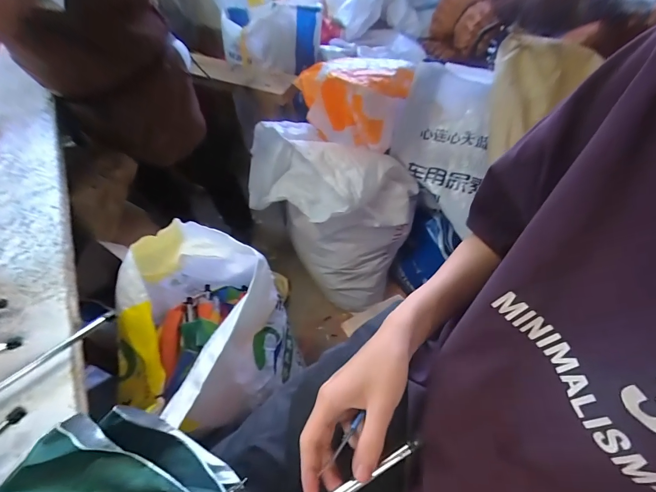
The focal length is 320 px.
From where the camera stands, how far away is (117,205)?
1099 millimetres

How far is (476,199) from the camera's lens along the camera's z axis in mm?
347

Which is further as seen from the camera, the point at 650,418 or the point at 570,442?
the point at 570,442

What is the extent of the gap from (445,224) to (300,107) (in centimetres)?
68.3

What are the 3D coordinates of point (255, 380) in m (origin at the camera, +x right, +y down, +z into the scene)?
(-0.138, 0.257, 0.615)

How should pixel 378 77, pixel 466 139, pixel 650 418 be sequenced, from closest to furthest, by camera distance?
pixel 650 418 < pixel 378 77 < pixel 466 139

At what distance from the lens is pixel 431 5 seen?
1763 mm

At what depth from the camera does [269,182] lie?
48.88 inches

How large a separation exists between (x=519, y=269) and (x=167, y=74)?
3.255ft

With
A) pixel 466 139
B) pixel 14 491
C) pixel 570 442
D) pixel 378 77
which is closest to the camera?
pixel 570 442

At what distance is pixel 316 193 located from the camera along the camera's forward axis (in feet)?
3.668

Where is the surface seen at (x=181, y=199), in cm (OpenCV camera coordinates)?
(-62.7, -19.7, 137.2)

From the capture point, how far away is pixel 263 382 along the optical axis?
2.081ft

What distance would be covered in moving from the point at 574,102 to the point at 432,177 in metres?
0.844

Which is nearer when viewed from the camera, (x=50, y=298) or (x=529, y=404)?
(x=529, y=404)

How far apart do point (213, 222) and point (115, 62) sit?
2.695 ft

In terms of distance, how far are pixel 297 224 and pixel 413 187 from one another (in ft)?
1.430

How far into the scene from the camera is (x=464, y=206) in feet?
3.293

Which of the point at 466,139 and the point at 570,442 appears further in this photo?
the point at 466,139

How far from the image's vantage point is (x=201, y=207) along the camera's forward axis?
4.682 ft

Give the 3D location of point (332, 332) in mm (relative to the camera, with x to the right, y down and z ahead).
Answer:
(15, 330, 1221)

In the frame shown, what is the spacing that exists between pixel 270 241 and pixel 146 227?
51.0 cm

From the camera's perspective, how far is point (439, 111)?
3.402 feet
